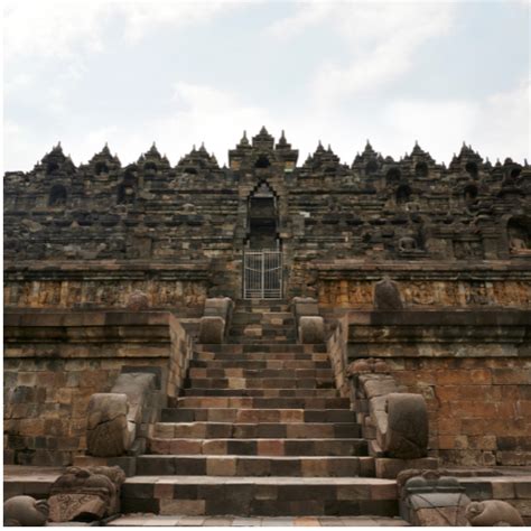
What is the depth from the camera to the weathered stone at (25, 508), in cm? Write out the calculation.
Edge pixels: (3, 510), (48, 510)
Actual span across the line of sight: about 36.3 cm
Span in pixels = 48 - 3 = 45 px
Focal length: about 520 px
Distance from the camera = focal length * actual span / span in pixels = 520 * 36.3 / 45 = 419.5 cm
